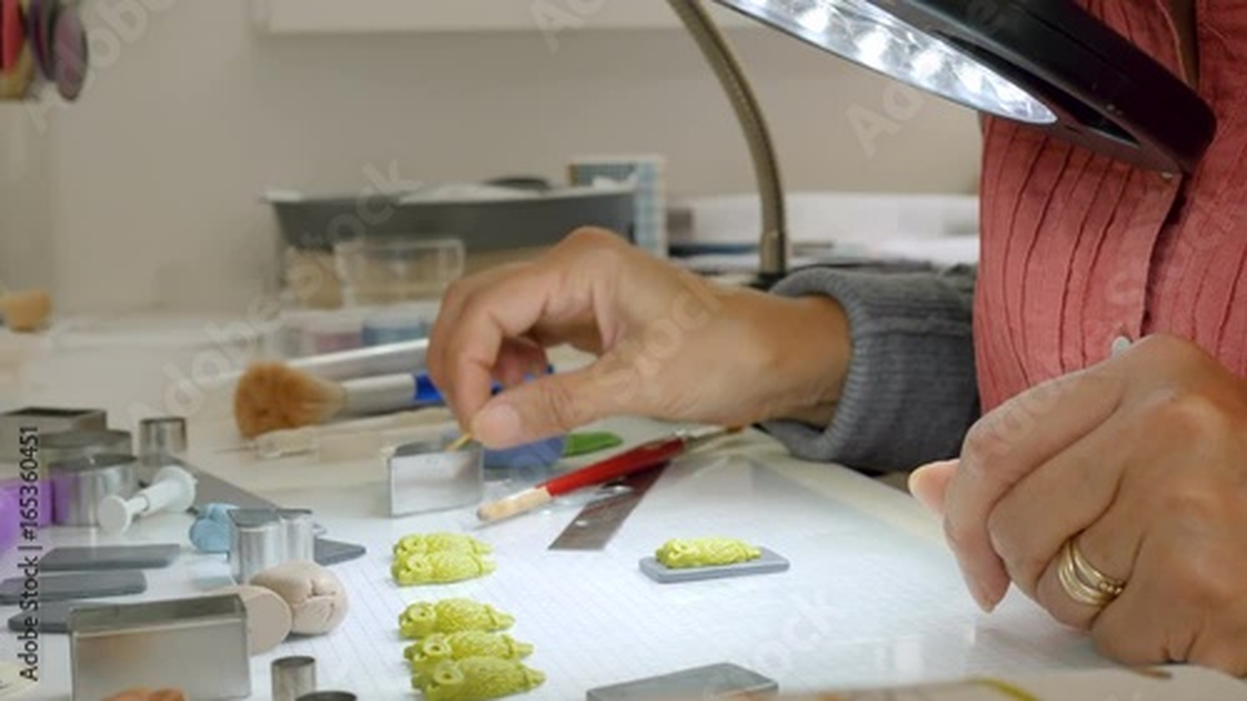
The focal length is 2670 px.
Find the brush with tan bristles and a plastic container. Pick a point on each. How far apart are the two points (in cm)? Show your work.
Brush with tan bristles: at (320, 397), depth: about 116.0 cm
Plastic container: at (397, 268), depth: about 150.0 cm
Difference across the image: about 6.7 cm
Depth difference = 150.0 - 116.0 = 34.0 cm
Total distance = sqrt(difference across the image^2 + depth difference^2) = sqrt(6.7^2 + 34.0^2) = 34.7 cm
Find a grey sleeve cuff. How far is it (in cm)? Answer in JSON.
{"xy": [894, 367], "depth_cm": 111.0}
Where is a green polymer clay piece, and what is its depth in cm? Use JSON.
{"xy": [462, 649], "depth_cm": 79.9}
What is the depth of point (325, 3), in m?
1.67
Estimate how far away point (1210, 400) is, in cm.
81.4
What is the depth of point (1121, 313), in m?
0.97
